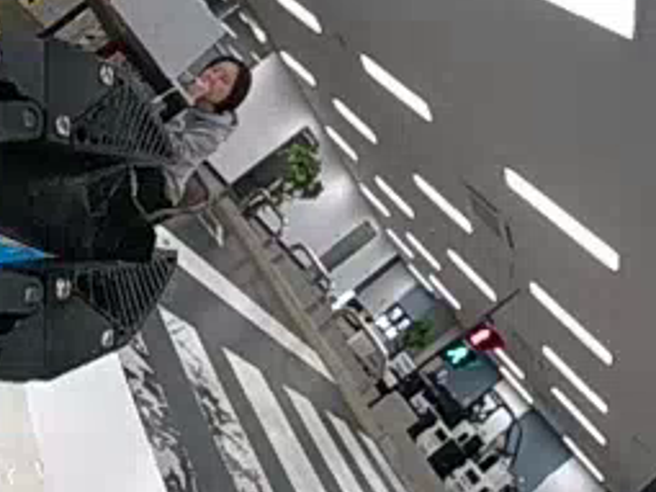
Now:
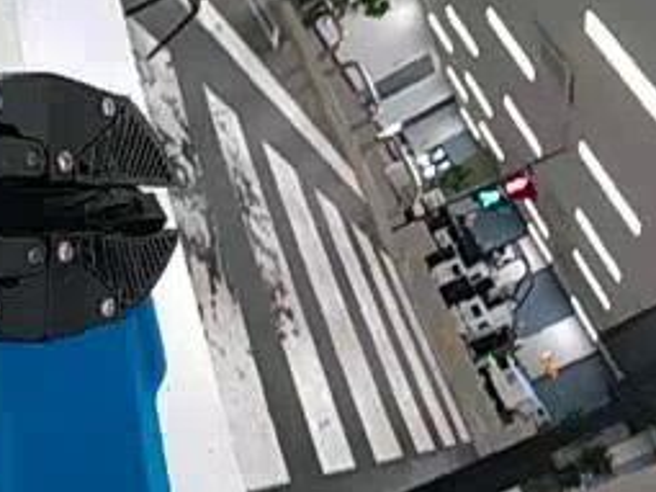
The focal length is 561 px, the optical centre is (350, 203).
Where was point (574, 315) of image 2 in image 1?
[573, 456]
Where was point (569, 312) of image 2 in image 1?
[567, 455]
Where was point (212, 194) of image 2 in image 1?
[180, 423]
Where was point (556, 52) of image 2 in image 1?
[488, 206]
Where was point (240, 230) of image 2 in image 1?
[215, 457]
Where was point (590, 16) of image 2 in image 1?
[509, 172]
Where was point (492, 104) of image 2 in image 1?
[438, 258]
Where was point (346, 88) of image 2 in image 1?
[294, 269]
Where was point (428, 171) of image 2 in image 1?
[389, 332]
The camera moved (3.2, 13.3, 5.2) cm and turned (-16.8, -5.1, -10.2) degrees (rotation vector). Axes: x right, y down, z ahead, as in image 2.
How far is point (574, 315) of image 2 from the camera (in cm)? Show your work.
Match in image 1: (573, 456)
Lens distortion: small
With the camera's turn undone = (573, 456) rotated by (16.8, 5.1, 10.2) degrees = (577, 319)
Shift in y = 319 − 315 = 4 px, too small to triangulate
Depth ≈ 938.0 cm
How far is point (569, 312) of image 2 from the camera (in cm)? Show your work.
Match in image 1: (567, 455)
Lens distortion: small
With the camera's turn undone = (567, 455) rotated by (16.8, 5.1, 10.2) degrees = (572, 317)
Shift in y = 317 − 312 = 5 px, too small to triangulate
Depth ≈ 940.1 cm
